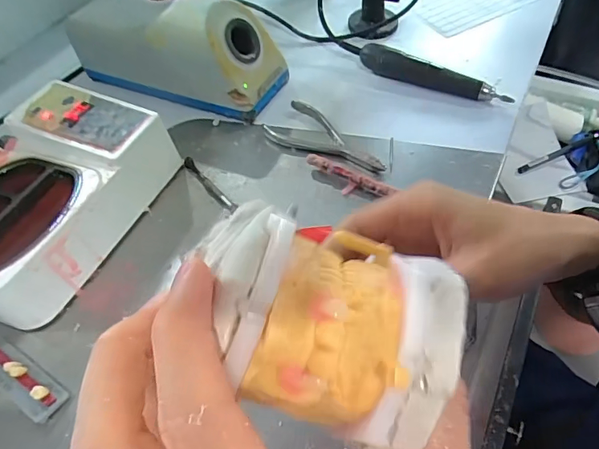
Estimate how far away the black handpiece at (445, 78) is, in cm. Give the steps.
Opposite edges: (362, 47), (513, 103)
Actual size ≈ 17.1 cm
Size in pixels = √((513 − 362)² + (103 − 47)²) = 161 px
Focal length ≈ 450 px
Depth = focal length × actual size ÷ size in pixels = 450 × 17.1 ÷ 161 = 47.8 cm
